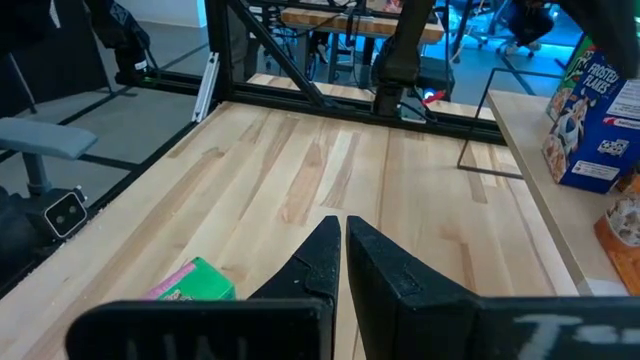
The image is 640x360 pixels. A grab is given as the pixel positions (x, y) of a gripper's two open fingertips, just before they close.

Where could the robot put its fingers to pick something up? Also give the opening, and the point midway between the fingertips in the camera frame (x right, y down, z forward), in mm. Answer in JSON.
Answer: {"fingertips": [[15, 231], [100, 199]], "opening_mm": 90, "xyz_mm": [-322, 44, 402]}

